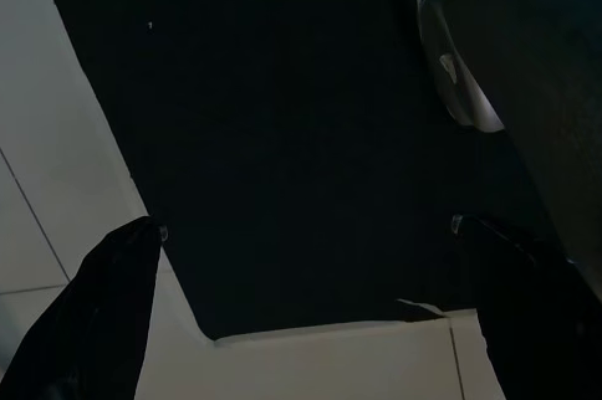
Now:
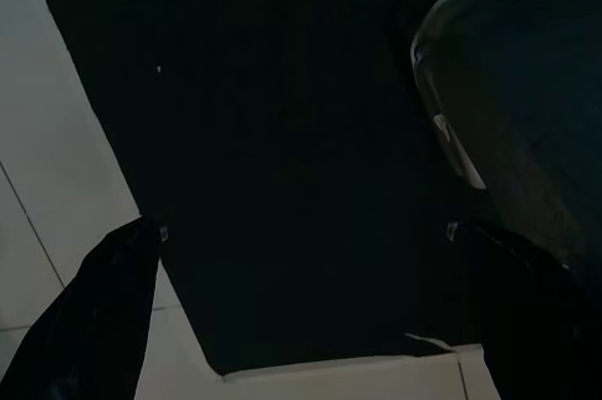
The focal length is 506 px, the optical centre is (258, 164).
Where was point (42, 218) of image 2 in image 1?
[31, 181]
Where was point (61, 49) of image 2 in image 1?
[49, 4]
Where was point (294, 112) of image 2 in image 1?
[290, 72]
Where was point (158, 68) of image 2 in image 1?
[149, 24]
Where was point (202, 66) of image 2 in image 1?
[195, 23]
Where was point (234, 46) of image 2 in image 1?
[229, 2]
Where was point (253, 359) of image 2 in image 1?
[245, 325]
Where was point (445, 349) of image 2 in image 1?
[438, 314]
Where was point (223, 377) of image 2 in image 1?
[214, 341]
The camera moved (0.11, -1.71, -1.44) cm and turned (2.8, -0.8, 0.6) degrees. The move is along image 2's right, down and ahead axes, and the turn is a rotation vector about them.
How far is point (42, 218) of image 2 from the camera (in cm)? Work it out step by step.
Match in image 1: (31, 181)
Lens distortion: small
Corrected for the turn = (31, 181) rotated by (-2.8, 0.8, -0.6) degrees = (39, 208)
Shift in y = 208 - 218 = -10 px
Pixels from centre = 208 - 164 = 44 px
Depth = (focal length × move down - pixels from centre × move ahead) / shift = (506 × (-1.71) - 44 × (-1.44)) / (-10) = (-865.26 - (-63.36)) / (-10) = -801.9 / (-10) = 80.2 cm
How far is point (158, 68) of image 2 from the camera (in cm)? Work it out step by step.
Match in image 1: (149, 24)
Lens distortion: small
Corrected for the turn = (149, 24) rotated by (-2.8, 0.8, -0.6) degrees = (156, 52)
Shift in y = 52 - 68 = -16 px
Pixels from centre = 52 - 164 = -112 px
Depth = (focal length × move down - pixels from centre × move ahead) / shift = (506 × (-1.71) - (-112) × (-1.44)) / (-16) = (-865.26 - 161.28) / (-16) = -1026.54 / (-16) = 64.2 cm
